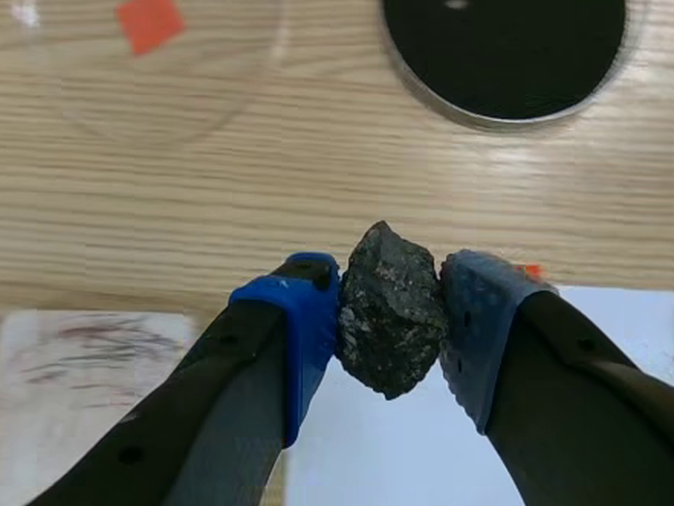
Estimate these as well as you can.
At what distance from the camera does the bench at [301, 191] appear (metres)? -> 0.21
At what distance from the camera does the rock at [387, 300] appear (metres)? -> 0.12
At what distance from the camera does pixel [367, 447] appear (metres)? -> 0.20
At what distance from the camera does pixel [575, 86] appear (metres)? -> 0.21
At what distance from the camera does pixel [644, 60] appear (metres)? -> 0.21
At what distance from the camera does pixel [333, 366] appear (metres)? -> 0.20
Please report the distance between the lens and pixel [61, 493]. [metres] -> 0.07
